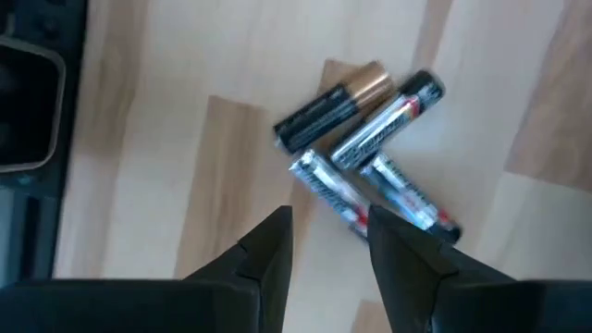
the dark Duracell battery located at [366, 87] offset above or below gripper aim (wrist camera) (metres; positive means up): 0.044
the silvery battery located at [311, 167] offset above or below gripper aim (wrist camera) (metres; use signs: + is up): 0.016
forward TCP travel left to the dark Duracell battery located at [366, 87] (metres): 0.025
